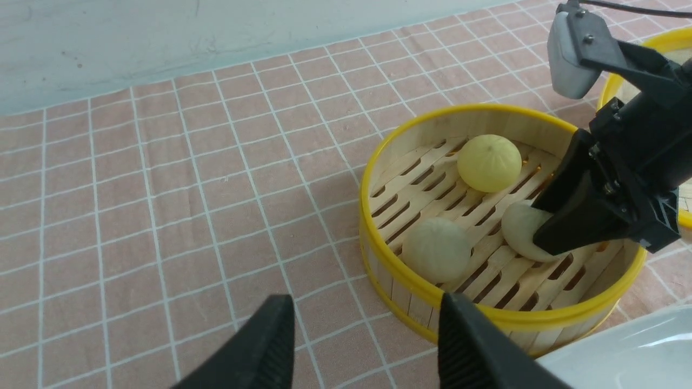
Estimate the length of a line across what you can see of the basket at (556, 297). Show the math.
Real span ≈ 22.6 cm
Edges: (423, 115), (554, 348)
Span in the image = √((554 - 423)² + (348 - 115)²) = 267 px
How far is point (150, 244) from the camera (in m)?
0.44
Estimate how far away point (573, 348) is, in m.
0.35
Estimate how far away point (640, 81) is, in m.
0.27
